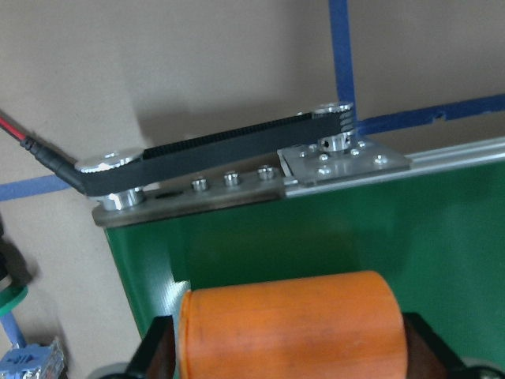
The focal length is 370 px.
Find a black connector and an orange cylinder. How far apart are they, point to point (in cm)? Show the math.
Black connector: at (46, 155), depth ≈ 20.4 cm
Orange cylinder: at (332, 327), depth ≈ 13.4 cm
Offset across the image ≈ 16.0 cm
Depth offset = 20.4 − 13.4 = 7.0 cm
Distance = √(offset across the image² + depth offset²) = √(16.0² + 7.0²) = 17.5 cm
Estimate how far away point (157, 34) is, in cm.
19.3
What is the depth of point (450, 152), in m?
0.165
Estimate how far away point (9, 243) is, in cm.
22.7
